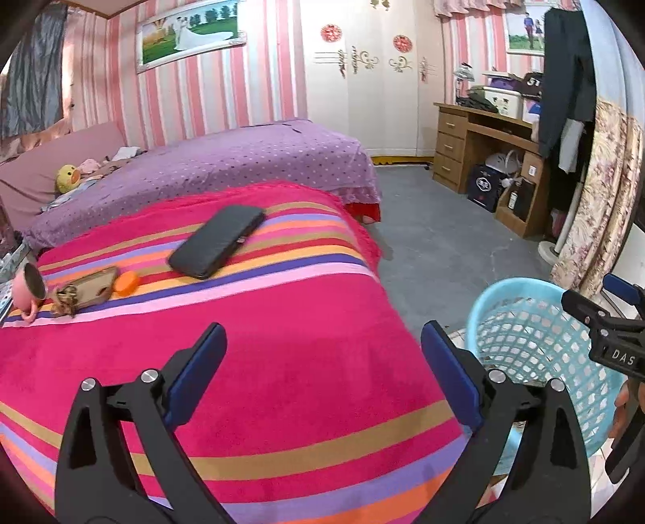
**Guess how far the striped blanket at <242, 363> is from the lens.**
Roughly 7.1 inches

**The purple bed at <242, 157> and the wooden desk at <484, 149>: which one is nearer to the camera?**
The purple bed

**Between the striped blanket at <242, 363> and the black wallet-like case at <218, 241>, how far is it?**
Roughly 7.0 inches

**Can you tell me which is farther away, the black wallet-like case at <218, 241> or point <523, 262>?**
Point <523, 262>

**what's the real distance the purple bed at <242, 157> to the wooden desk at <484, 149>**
Roughly 71.5 inches

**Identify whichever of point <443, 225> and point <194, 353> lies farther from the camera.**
Point <443, 225>

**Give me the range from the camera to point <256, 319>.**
Roughly 8.5 inches

